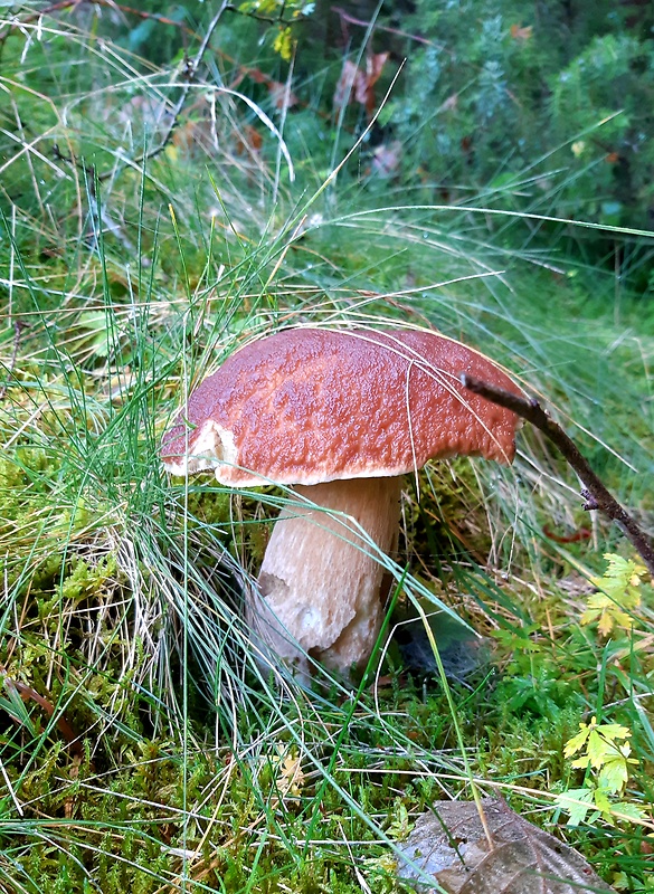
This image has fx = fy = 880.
Prompt: Okay, and how long is the brown mushroom cap near (339, 408)?
[a] 10.7 inches
[b] 4.9 inches
[c] 2.3 inches
[d] 23.0 inches
Response: [b]

Prompt: From the camera, how far is the brown mushroom cap near (339, 408)?
[a] 7.6 inches
[b] 12.2 inches
[c] 19.7 inches
[d] 31.6 inches
Response: [b]

Prompt: Compute the depth of the white mushroom stem near (328, 573) in camera coordinates.
[a] 14.4 inches
[b] 8.6 inches
Response: [a]

Prompt: How much is the distance from the brown mushroom cap near (339, 408) to the white mushroom stem near (328, 573)?
[a] 3.4 inches
[b] 1.9 inches
Response: [a]

Prompt: the white mushroom stem near (328, 573), width
[a] 0.7 inches
[b] 2.0 inches
[c] 3.5 inches
[d] 1.2 inches
Response: [b]

